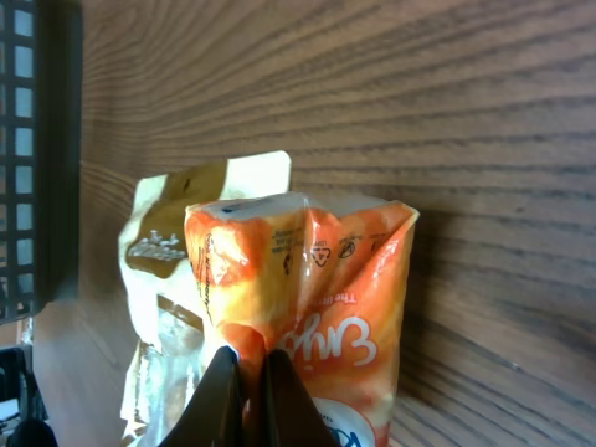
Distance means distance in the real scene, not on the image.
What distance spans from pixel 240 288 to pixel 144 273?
5.38 inches

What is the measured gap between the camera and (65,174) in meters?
0.394

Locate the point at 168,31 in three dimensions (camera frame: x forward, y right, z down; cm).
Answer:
(24.2, -8.1, -11.9)

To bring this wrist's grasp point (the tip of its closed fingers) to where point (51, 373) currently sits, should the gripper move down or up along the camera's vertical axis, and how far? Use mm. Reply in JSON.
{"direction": "down", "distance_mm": 182}

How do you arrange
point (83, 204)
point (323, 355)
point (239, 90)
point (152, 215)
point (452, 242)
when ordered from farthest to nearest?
point (83, 204)
point (152, 215)
point (239, 90)
point (452, 242)
point (323, 355)

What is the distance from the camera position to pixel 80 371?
0.429m

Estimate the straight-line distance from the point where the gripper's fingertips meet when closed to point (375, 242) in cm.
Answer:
4.1

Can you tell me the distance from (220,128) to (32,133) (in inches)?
10.63

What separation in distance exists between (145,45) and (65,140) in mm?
184

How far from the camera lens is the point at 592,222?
0.094 m

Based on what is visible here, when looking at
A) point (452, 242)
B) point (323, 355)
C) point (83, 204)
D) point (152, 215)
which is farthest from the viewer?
point (83, 204)

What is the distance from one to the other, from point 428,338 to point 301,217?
6.1cm

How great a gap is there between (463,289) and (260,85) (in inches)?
4.67

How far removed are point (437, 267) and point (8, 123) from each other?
0.393 m

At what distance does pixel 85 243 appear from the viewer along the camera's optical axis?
1.303ft

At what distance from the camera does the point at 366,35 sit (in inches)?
5.32

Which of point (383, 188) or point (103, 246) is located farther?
point (103, 246)

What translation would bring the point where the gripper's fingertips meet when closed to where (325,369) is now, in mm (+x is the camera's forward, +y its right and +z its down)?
(2, 16, 0)

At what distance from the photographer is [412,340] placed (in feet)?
0.415

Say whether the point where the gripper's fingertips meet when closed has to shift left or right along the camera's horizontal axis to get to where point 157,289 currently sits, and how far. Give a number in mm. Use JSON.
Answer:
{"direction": "left", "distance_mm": 58}

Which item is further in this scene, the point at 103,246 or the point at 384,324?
the point at 103,246

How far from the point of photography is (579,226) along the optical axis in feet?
0.314

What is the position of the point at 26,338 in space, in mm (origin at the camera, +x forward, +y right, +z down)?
(696, -502, 213)

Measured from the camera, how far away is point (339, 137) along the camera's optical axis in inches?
5.70

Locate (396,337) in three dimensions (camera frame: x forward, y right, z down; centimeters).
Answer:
(10.4, 2.5, 2.9)

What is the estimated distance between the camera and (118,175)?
0.315 m
